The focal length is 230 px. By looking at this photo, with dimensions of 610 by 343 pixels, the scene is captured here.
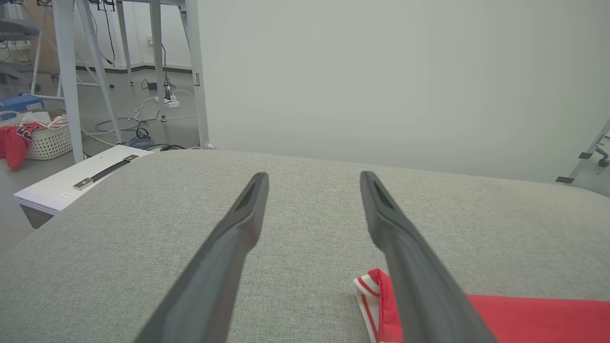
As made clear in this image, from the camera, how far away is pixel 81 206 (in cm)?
31.1

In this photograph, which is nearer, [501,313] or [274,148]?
[501,313]

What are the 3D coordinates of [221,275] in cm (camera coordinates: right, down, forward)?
(-2.3, 3.1, 6.3)

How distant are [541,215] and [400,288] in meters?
0.483

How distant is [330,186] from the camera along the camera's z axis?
0.378 meters

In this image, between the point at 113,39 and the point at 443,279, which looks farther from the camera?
the point at 113,39

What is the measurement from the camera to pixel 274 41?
0.581 meters

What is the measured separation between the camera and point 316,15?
0.546 m

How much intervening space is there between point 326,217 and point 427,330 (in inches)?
10.34

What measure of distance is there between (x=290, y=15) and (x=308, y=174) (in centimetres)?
39.9

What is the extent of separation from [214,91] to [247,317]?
0.604 m

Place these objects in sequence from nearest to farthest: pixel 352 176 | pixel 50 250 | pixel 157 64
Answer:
pixel 50 250 < pixel 352 176 < pixel 157 64

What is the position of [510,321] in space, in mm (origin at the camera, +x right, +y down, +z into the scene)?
(193, 148, 204)

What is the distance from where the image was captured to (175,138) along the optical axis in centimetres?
130.7

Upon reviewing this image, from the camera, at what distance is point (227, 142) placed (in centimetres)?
73.3

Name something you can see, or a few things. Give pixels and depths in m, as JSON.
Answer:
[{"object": "garment", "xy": [524, 314], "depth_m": 0.208}]

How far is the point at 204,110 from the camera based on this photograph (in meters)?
0.688

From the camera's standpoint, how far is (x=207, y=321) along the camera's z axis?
0.176ft
